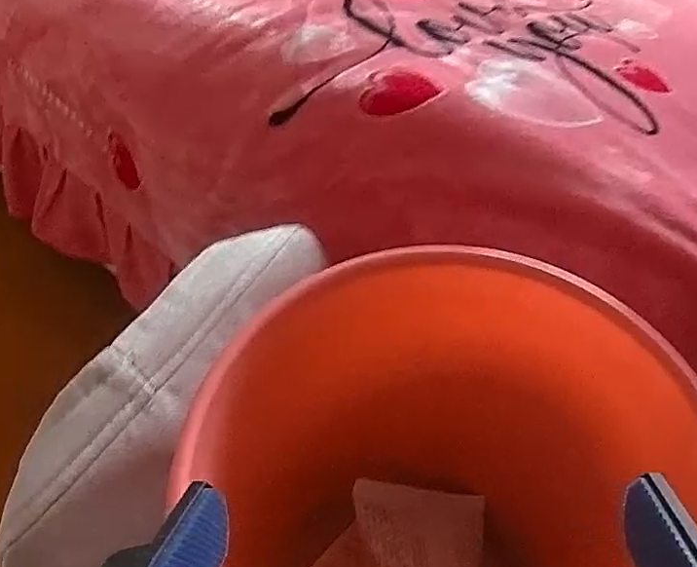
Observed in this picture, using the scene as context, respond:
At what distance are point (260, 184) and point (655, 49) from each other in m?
0.407

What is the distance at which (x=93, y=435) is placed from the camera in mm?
227

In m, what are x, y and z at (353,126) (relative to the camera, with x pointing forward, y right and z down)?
(0.381, 0.002, -0.103)

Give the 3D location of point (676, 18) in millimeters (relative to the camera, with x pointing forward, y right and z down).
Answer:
(578, 373, -322)

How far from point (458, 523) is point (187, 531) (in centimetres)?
27.0

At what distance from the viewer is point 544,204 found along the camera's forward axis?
1.066 feet

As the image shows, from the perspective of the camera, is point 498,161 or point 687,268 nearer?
point 687,268

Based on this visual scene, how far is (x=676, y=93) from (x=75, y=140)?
0.588 m

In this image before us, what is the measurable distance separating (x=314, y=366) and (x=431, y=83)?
23.1 centimetres

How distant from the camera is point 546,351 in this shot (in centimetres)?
26.1

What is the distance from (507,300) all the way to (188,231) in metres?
0.327

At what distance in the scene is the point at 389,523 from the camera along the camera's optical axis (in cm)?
32.4

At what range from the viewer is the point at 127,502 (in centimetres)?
23.1

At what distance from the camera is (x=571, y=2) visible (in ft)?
1.884

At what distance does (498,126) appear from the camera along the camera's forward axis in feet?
1.148

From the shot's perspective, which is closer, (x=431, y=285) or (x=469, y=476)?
(x=431, y=285)

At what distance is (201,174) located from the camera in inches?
18.00

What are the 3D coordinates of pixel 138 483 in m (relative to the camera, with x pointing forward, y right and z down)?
(0.235, -0.092, 0.083)

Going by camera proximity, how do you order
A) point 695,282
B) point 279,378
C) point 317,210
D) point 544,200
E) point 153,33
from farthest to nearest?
point 153,33 → point 317,210 → point 544,200 → point 695,282 → point 279,378

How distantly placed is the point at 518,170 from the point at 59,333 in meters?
0.768

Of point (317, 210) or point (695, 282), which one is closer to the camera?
point (695, 282)

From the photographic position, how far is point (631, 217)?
12.07 inches

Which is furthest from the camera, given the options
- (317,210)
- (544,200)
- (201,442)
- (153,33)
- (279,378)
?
(153,33)
